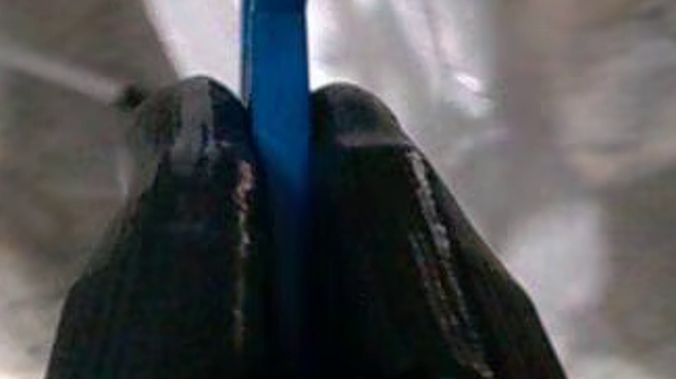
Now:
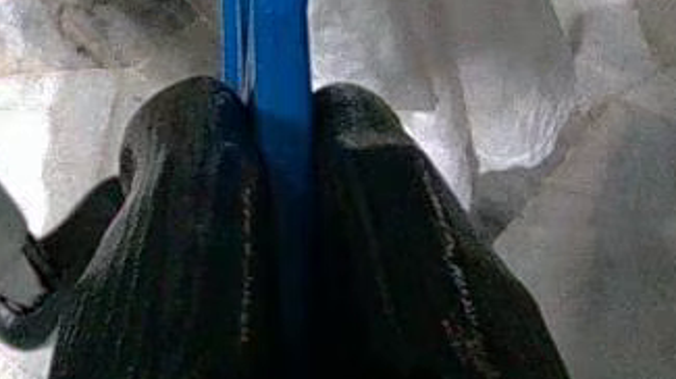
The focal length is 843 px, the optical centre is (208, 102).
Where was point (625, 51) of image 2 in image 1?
[596, 340]
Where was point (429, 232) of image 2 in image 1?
on the gripper
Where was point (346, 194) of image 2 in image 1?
on the gripper
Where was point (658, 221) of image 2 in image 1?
out of view
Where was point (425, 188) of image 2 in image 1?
on the gripper
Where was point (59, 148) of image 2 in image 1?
out of view
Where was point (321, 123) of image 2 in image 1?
on the gripper
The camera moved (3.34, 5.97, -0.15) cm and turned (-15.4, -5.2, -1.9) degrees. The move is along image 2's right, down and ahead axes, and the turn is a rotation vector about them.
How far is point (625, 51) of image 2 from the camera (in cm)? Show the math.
In image 1: (596, 340)
Lens distortion: small
Corrected for the turn = (596, 340) rotated by (15.4, 5.2, 1.9) degrees = (670, 127)
Disparity in y = 127 - 51 = 76 px
Pixels from centre = 127 - 102 = 25 px
Depth = (focal length × move down - pixels from centre × move ahead) / disparity = (843 × 5.97 - 25 × (-0.15)) / 76 = (5032.71 - (-3.75)) / 76 = 5036.46 / 76 = 66.3 cm
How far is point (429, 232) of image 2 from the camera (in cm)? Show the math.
In image 1: it moves with the camera, so can't triangulate
Depth ≈ 6.7 cm
